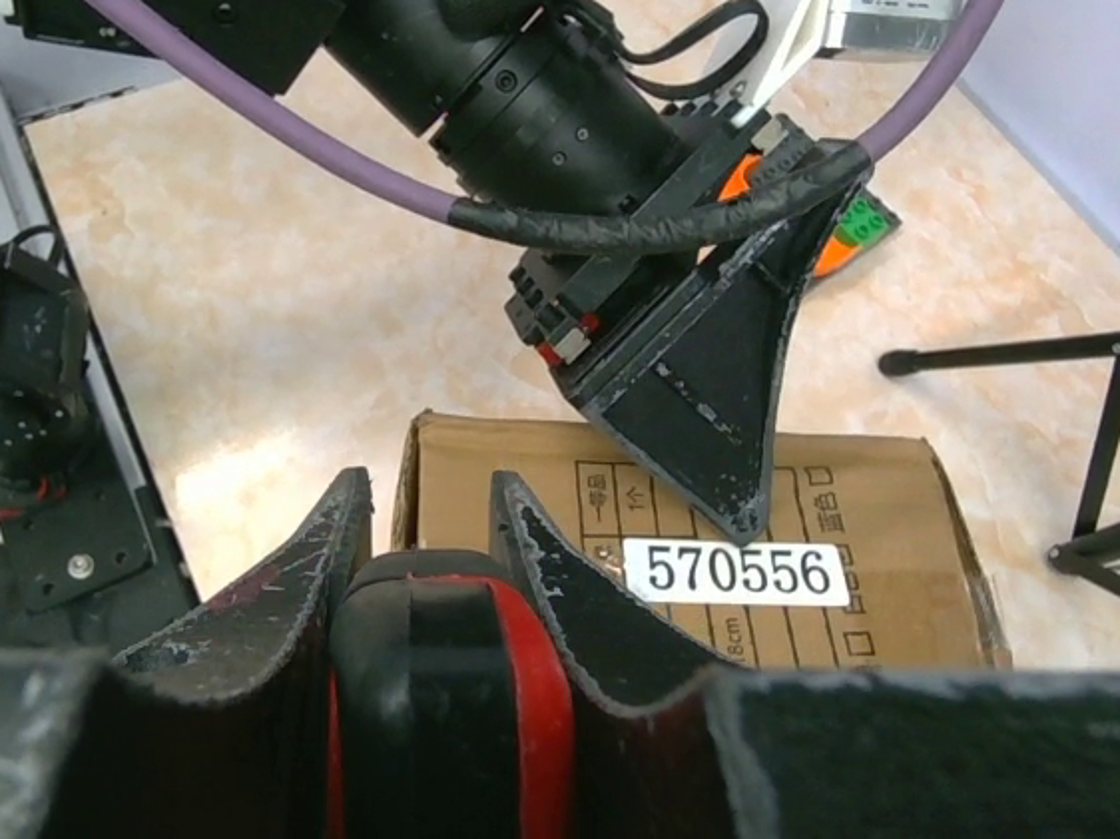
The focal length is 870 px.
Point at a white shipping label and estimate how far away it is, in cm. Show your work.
Location: (680, 570)
Edges: (623, 569), (843, 576)
Apparent span = √((843 − 623)² + (576 − 569)²) = 220 px
Physical span ≈ 7.0 cm
Distance from the camera = focal length × physical span ÷ apparent span = 870 × 7.0 ÷ 220 = 27.7 cm
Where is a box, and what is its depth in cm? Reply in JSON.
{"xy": [861, 495], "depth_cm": 28.1}
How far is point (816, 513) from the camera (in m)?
0.278
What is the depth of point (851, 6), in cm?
23.8
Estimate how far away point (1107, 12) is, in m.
0.626
